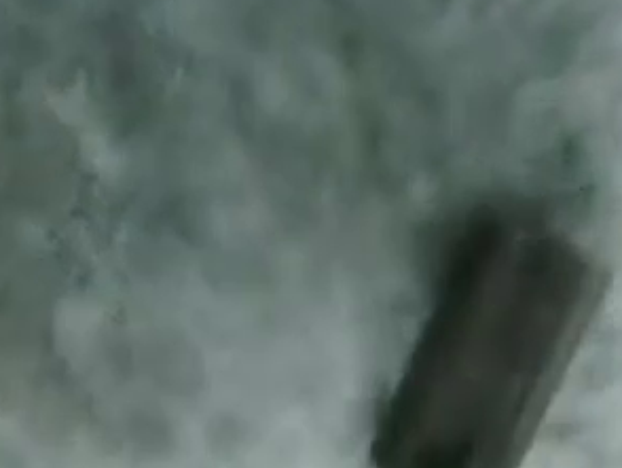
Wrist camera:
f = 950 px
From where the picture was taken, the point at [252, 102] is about 11.8 centimetres away.
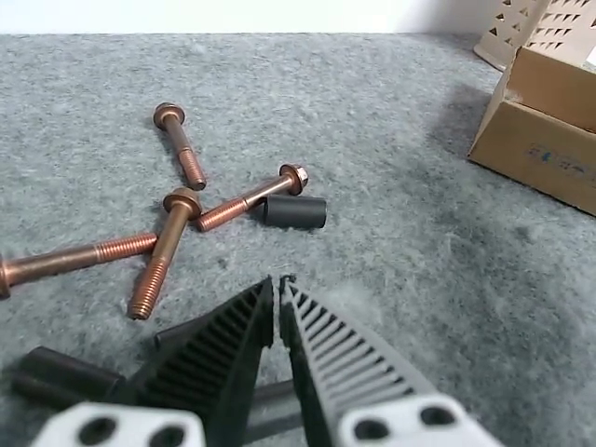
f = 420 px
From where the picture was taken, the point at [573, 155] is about 28.2 centimetres away.
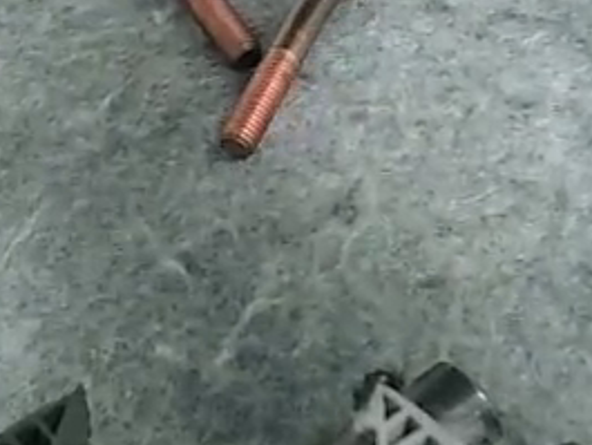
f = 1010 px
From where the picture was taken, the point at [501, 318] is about 21.4 centimetres away.
